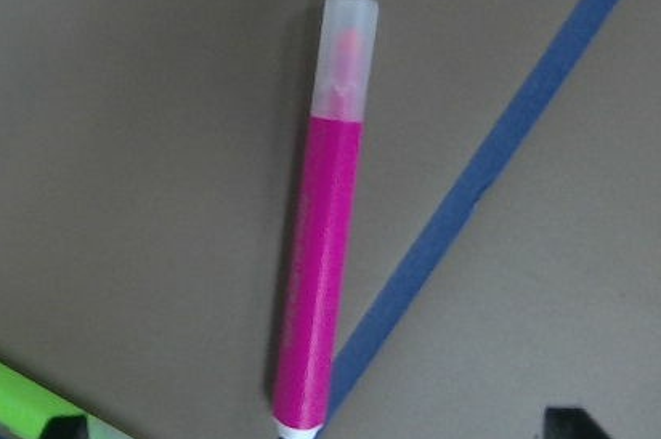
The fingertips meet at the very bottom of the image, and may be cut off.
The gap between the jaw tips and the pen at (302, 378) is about 59 mm.
